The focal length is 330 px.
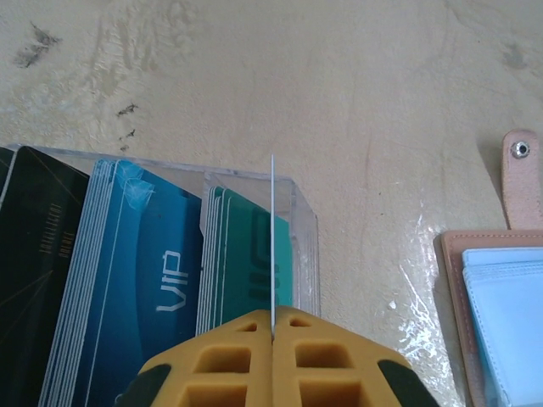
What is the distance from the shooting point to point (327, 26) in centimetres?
22.2

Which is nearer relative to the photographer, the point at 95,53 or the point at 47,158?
the point at 47,158

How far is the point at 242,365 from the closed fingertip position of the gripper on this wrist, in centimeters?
2.2

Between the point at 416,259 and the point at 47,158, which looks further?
the point at 416,259

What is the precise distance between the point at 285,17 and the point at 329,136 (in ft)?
0.314

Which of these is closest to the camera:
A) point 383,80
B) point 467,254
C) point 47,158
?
point 47,158

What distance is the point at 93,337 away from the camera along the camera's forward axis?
9.1 centimetres

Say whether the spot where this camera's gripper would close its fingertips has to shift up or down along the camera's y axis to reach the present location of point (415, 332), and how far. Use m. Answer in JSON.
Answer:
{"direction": "down", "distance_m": 0.029}

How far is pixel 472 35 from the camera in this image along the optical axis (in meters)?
0.228

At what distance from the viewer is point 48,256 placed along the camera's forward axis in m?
0.092

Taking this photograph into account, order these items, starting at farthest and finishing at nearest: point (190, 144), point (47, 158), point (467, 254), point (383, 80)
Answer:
point (383, 80) → point (190, 144) → point (467, 254) → point (47, 158)

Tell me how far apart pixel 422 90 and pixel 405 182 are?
0.223 feet

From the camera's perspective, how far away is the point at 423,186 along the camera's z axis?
184 mm

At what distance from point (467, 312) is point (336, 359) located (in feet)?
0.384

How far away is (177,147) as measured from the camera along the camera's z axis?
7.22 inches

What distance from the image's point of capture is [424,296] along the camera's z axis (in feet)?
0.535

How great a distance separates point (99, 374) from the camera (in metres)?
0.090

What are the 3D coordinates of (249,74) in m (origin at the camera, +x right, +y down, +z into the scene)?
(-0.011, -0.079, 0.204)

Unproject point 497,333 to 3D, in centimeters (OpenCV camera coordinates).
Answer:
(10.4, 6.0, 14.8)

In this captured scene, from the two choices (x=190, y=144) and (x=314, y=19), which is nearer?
(x=190, y=144)

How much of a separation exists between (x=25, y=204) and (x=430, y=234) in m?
0.176

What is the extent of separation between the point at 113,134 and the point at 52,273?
0.366 feet

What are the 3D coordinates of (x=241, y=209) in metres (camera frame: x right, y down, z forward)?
(-0.010, 0.003, 0.126)

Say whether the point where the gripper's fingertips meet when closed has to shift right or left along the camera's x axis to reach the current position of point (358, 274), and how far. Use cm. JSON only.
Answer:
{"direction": "right", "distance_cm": 4.4}

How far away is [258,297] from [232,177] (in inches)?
2.96

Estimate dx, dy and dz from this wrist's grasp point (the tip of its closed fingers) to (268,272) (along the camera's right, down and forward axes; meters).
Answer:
(-0.001, -0.006, 0.037)

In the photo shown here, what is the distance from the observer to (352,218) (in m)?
0.175
